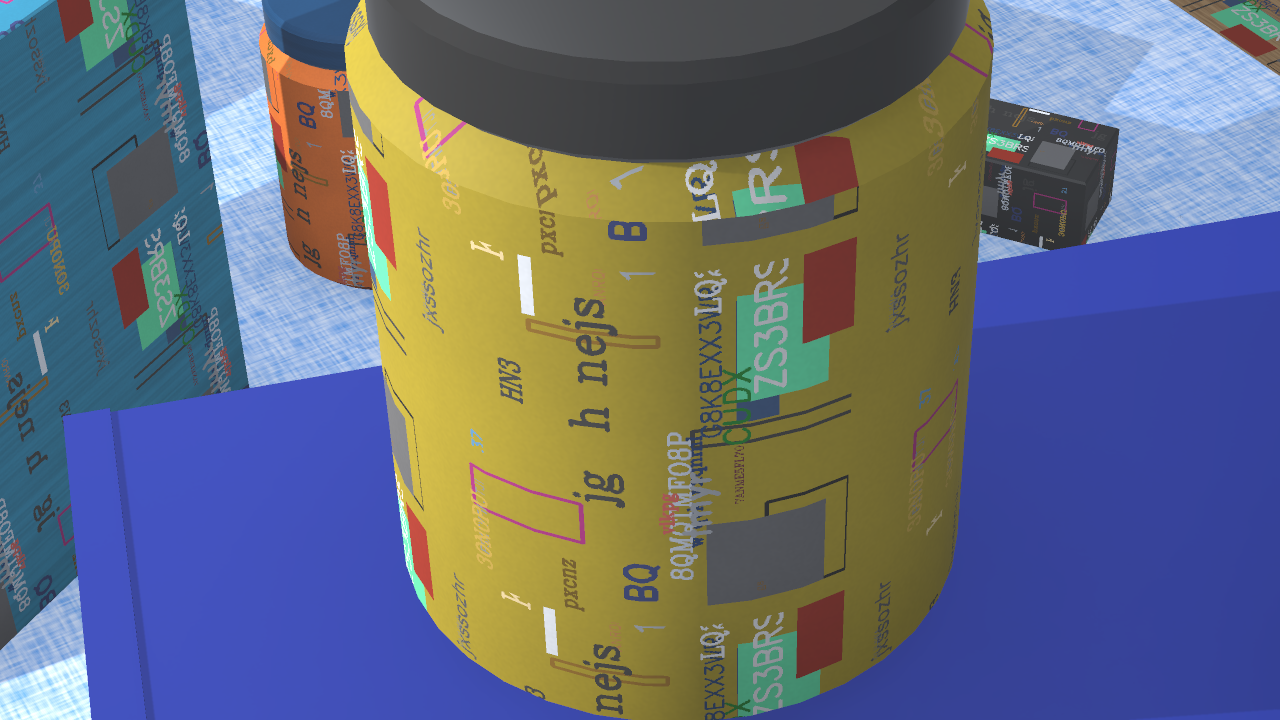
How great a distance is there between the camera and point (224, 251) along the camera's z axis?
2.838ft

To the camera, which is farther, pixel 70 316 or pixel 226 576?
pixel 70 316

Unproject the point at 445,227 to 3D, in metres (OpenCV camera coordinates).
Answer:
(-0.025, -0.017, 0.324)

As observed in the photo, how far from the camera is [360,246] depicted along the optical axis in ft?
3.101

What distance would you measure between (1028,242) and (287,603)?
620 millimetres

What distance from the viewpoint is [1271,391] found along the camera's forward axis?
1.414 ft

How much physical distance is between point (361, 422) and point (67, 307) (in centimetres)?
39.0

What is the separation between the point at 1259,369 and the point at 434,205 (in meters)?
0.177

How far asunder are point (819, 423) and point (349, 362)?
611mm

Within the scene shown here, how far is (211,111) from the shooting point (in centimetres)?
106.5

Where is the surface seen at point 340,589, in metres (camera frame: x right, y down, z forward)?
(-0.048, 0.037, 0.400)

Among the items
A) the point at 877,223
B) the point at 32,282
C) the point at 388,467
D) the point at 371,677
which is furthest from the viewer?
the point at 32,282

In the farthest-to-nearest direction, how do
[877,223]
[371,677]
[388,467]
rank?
[388,467], [371,677], [877,223]

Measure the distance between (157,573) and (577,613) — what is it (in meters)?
0.084

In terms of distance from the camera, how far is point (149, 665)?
1.272ft

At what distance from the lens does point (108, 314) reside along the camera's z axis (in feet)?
2.680

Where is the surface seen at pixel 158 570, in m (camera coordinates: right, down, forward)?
(-0.078, 0.034, 0.404)

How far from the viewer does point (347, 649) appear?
389 mm

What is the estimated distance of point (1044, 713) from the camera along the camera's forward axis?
0.375 metres

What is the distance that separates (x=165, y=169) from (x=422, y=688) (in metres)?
0.469

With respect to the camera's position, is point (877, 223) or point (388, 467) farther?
point (388, 467)

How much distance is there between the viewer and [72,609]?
2.741 feet

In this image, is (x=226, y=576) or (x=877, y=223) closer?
(x=877, y=223)
